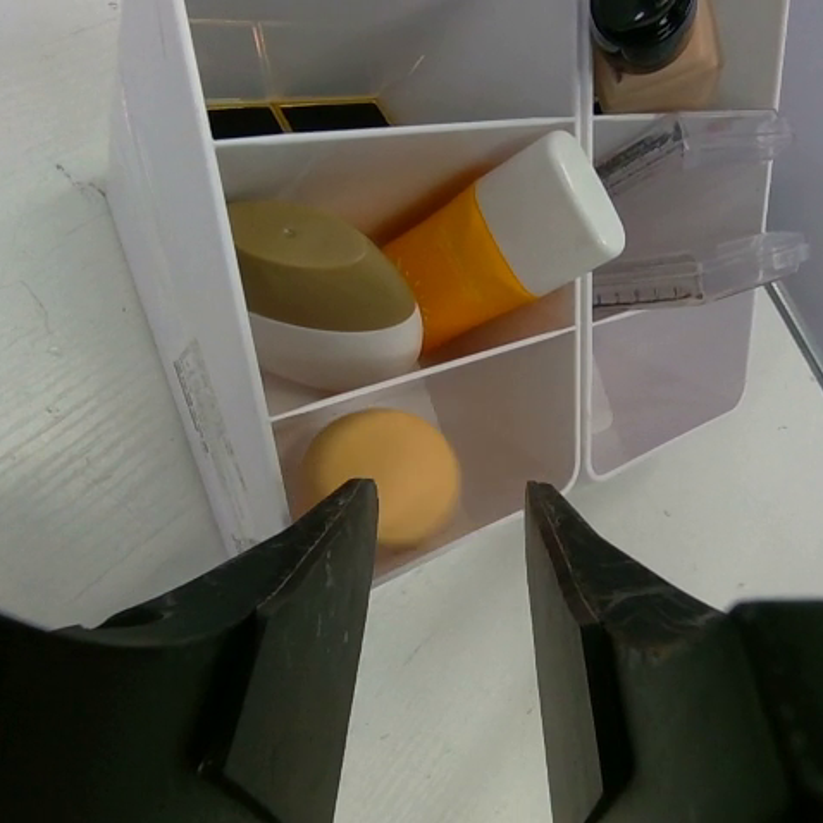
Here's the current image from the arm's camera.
Question: The white tray @ <169, 327> or the orange tube @ <503, 241>: which is closer to the fingertips of the gripper?
Answer: the orange tube

Question: To bring the beige dark-capped bottle @ <649, 35> to the white tray @ <169, 327>, is the motion to the right or to the left in the image?
Answer: left

Question: With the beige dark-capped bottle @ <649, 35> as the fixed target, is the orange tube @ <503, 241> moved down or up in the image?
Answer: up

